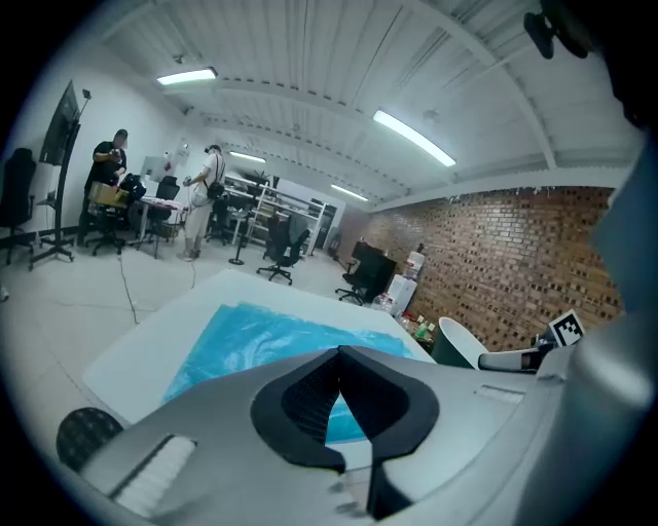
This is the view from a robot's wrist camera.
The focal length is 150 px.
Prompt: Which is farther away in this picture, point (458,248) or point (306,171)?
Response: Point (306,171)

Prompt: Please verify whether the lens is less than 10 m from point (254,231). Reply YES or NO.
Response: YES

Prompt: What is the true 3D distance from point (323,168) to point (254,231)?
Response: 2.84 m

Prompt: Which is closer: point (213,259), point (323,168)?
Response: Point (213,259)

